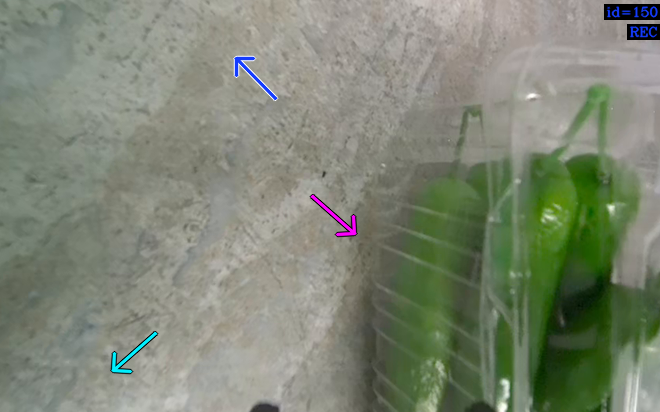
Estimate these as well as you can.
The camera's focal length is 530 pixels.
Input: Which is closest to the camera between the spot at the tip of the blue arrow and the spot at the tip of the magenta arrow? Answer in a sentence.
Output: Of the spot at the tip of the blue arrow and the spot at the tip of the magenta arrow, the one in front from the camera's view is the spot at the tip of the blue arrow.
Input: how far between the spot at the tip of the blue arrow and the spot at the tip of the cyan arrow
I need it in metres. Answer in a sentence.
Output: The Euclidean distance from the spot at the tip of the blue arrow to the spot at the tip of the cyan arrow measures 0.070 meters.
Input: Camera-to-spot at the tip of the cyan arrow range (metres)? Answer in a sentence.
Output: Looking through the camera, the spot at the tip of the cyan arrow is about 0.123 meters away.
